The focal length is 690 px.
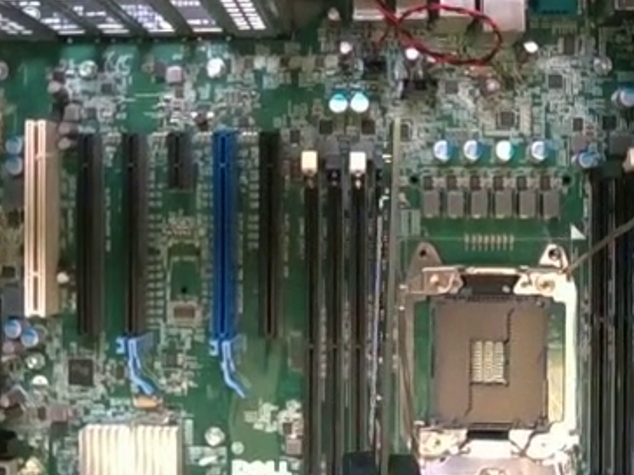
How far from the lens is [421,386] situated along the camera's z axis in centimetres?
30.5

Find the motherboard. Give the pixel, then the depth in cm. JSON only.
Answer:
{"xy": [187, 261], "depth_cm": 31.2}

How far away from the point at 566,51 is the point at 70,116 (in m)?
0.223

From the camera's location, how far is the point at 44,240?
0.299 meters

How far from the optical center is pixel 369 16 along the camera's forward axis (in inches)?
11.26

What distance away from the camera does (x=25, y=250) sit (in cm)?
30.0

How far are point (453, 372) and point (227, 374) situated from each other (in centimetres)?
9.8

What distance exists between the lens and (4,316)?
314mm

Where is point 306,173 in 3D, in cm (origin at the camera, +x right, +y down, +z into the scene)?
(-0.4, -2.7, 29.4)

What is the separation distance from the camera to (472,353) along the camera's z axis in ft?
0.994

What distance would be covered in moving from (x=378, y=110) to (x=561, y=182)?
8.6 cm

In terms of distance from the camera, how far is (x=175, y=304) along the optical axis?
0.313 metres

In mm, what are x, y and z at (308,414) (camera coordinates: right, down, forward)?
(-4, 78, 305)

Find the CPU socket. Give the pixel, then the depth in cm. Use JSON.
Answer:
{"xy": [489, 355], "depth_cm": 30.2}

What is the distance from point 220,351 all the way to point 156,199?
0.244ft

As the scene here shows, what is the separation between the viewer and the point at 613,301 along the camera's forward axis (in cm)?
29.8
